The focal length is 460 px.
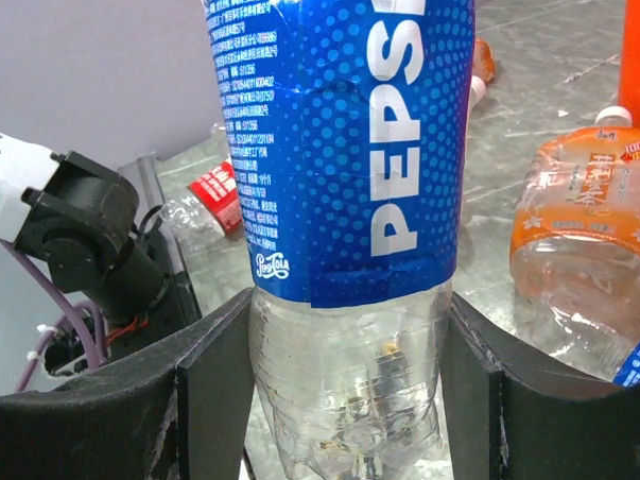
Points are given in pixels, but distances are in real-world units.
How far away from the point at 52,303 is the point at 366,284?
52.3 cm

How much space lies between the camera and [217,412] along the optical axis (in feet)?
0.33

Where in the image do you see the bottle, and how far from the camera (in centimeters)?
[336,150], 9.3 centimeters

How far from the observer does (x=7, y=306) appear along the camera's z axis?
0.55 meters

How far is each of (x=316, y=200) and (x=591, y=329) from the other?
250 mm

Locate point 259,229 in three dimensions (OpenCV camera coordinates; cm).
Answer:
(-1.4, -0.2, 10.8)

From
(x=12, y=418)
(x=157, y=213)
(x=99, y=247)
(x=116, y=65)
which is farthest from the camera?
(x=116, y=65)

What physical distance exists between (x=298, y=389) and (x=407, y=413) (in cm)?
3.0

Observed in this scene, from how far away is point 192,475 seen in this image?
0.09 m

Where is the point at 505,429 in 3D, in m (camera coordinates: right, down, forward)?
(0.028, 0.029, 0.067)

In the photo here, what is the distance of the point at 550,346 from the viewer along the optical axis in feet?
0.99

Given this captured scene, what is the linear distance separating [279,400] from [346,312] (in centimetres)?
3.7

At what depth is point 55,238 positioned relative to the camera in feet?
1.17

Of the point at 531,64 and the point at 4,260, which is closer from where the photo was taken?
the point at 531,64

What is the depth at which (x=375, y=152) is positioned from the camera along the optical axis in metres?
0.09

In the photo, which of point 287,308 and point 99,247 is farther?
point 99,247

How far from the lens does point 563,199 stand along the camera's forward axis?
0.31 m

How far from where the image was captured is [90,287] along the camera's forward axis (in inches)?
15.59
